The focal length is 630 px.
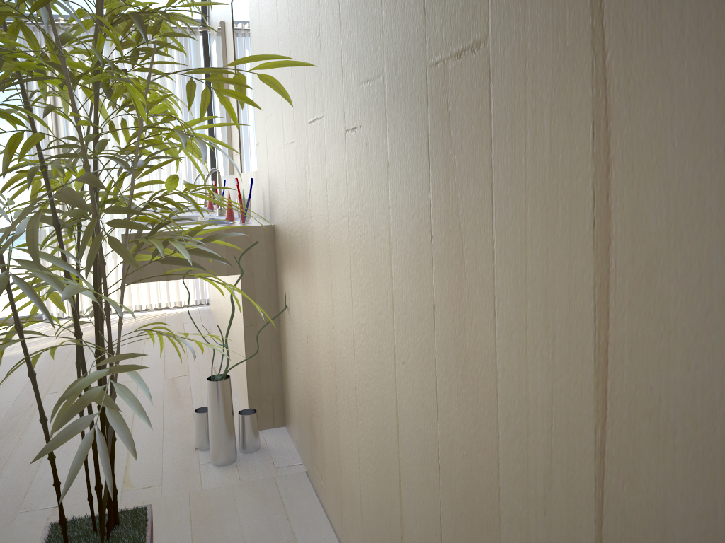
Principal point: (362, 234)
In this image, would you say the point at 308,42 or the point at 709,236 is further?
the point at 308,42

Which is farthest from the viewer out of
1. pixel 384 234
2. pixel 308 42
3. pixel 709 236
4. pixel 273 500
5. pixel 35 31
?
pixel 35 31

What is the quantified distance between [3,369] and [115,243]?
9.41 ft

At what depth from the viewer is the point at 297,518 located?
174 cm

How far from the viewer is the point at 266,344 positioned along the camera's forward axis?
2.34m

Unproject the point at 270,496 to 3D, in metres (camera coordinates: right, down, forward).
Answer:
(-0.28, 0.78, 1.87)

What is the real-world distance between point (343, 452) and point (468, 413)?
0.77 metres

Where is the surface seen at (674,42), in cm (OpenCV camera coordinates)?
(23, -14, 46)

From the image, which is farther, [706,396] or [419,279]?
[419,279]

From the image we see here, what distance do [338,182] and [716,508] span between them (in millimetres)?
1045

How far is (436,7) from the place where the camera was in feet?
2.80

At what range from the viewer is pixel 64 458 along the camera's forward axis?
219 cm

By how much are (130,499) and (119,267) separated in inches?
114

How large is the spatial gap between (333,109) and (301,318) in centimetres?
77

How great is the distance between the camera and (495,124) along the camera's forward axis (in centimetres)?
72

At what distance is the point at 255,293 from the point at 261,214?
43cm

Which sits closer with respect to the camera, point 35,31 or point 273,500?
point 273,500

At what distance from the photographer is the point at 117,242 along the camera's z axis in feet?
3.22

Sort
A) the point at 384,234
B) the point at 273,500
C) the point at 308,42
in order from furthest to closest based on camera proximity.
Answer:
the point at 273,500 → the point at 308,42 → the point at 384,234

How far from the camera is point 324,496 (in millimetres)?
1779

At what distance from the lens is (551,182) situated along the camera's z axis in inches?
24.6

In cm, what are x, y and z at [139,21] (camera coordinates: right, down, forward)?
(-37, -35, 103)

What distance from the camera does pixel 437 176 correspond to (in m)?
0.89
